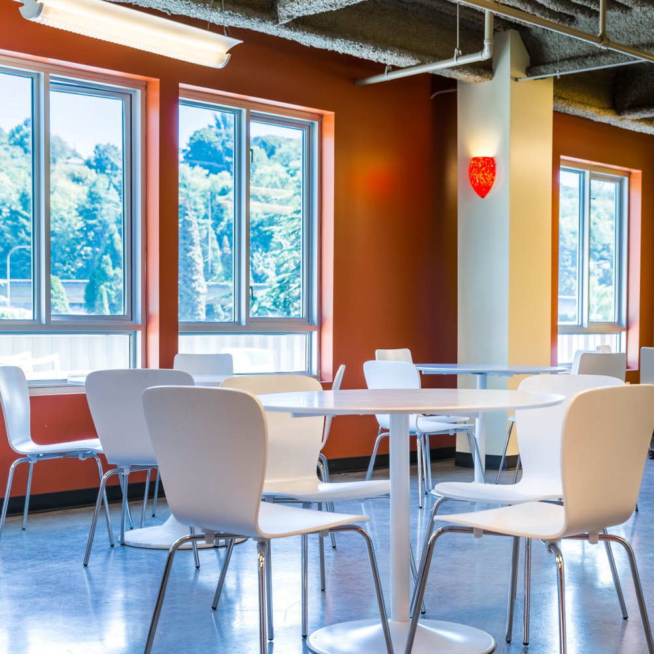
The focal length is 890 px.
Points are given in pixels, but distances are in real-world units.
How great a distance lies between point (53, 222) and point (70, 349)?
748 millimetres

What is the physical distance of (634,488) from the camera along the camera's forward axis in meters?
2.34

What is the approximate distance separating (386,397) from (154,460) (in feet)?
4.29

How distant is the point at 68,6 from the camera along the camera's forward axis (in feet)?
12.6

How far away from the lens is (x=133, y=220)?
5.46 meters

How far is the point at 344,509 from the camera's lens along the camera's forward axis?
15.9 ft

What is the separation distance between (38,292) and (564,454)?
3.70m

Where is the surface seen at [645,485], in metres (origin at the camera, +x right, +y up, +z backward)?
(2.11, -1.05, -5.87)

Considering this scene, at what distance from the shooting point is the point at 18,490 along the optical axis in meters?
4.77

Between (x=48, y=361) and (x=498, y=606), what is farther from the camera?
(x=48, y=361)

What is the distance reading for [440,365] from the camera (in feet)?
17.2

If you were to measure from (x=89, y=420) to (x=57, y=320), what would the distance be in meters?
0.60

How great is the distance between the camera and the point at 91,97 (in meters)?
5.26

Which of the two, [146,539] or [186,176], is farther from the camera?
[186,176]

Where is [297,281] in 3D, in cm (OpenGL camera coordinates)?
(-21, 33, -643)

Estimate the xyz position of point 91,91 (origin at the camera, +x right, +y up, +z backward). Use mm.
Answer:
(-1393, 1393, -5246)

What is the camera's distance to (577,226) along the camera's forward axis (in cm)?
859

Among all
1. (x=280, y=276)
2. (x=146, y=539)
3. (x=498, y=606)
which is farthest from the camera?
(x=280, y=276)

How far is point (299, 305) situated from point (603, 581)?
3.40 m

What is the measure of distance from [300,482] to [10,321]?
2.61m

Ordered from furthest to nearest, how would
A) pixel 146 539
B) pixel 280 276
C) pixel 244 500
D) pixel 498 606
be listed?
pixel 280 276 → pixel 146 539 → pixel 498 606 → pixel 244 500

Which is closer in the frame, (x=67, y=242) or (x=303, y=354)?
(x=67, y=242)

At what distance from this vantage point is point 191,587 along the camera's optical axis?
132 inches
